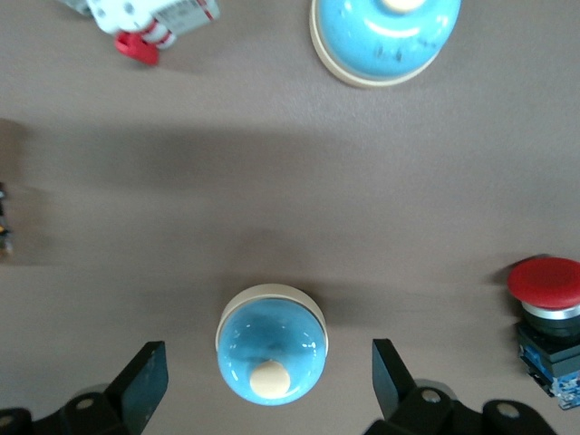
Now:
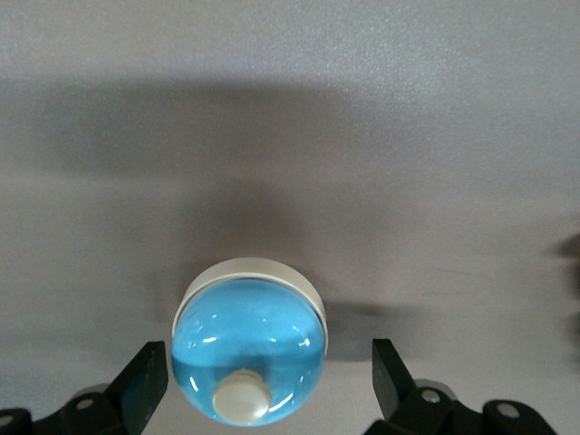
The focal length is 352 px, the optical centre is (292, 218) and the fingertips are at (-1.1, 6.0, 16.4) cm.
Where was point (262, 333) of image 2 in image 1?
[283, 336]
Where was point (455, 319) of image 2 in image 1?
[420, 330]
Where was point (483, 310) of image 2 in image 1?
[440, 324]
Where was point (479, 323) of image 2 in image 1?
[438, 333]
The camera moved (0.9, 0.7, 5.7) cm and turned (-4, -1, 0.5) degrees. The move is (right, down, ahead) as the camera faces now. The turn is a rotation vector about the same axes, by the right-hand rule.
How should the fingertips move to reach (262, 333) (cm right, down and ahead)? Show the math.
Same point in image 1: (283, 336)
Lens distortion: small
Corrected for the turn = (283, 336) rotated by (4, 1, -0.5) degrees = (290, 309)
Disparity in x = 290 - 262 = 28 px
Pixels from centre = 290 - 292 = -2 px
Depth = (focal length × move right - pixels from centre × move ahead) / disparity = (352 × 0.9 - (-2) × 5.7) / 28 = (316.8 - (-11.4)) / 28 = 328.2 / 28 = 11.7 cm
Right of the camera = (x - centre x) × depth / focal length = (262 - 292) × 11.7 / 352 = -1.0 cm
Down from the camera = (y - centre y) × depth / focal length = (333 - 218) × 11.7 / 352 = 3.8 cm
From the fingertips = (right, down, depth) - fingertips = (-1.0, 3.8, 11.7) - (-1.1, 6.0, 16.4) = (0.1, -2.2, -4.7) cm
Between the fingers? no
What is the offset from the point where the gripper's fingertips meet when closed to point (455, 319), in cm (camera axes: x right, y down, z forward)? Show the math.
Same point in image 1: (420, 330)
Lens distortion: small
Corrected for the turn = (420, 330) rotated by (4, 1, -0.5) degrees = (425, 303)
Disparity in x = 425 - 455 = -30 px
Pixels from centre = 425 - 292 = 133 px
Depth = (focal length × move right - pixels from centre × move ahead) / disparity = (352 × 0.9 - 133 × 5.7) / (-30) = (316.8 - 758.1) / (-30) = -441.3 / (-30) = 14.7 cm
Right of the camera = (x - centre x) × depth / focal length = (455 - 292) × 14.7 / 352 = 6.8 cm
Down from the camera = (y - centre y) × depth / focal length = (319 - 218) × 14.7 / 352 = 4.2 cm
From the fingertips = (right, down, depth) - fingertips = (6.8, 4.2, 14.7) - (-1.1, 6.0, 16.4) = (7.9, -1.8, -1.7) cm
Between the fingers? no
